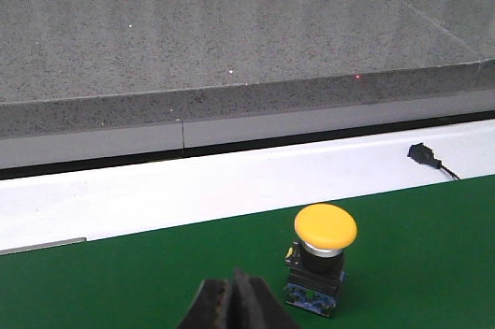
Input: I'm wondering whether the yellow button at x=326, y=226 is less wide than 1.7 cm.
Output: No.
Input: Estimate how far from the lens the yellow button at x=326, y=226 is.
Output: Approximately 28.1 cm.
